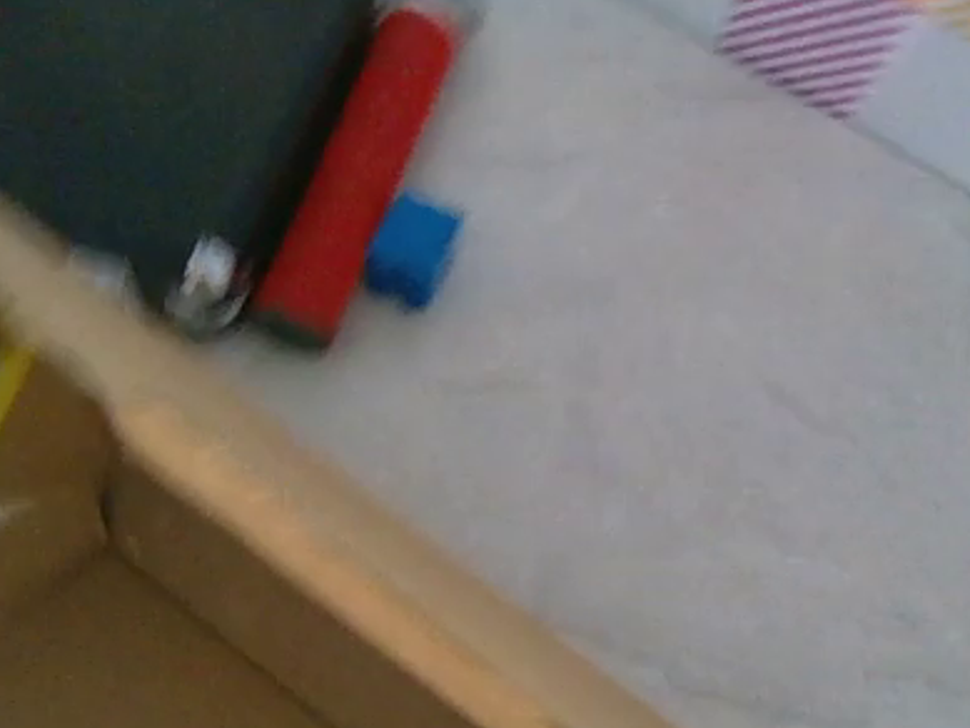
Would the centre of the photo get closer to the red cylinder at x=300, y=302 if the red cylinder at x=300, y=302 were nudged slightly rightward?
1. no
2. yes
2

Would the red cylinder at x=300, y=302 get closer to the centre if the camera's view shifted right?
1. yes
2. no
2

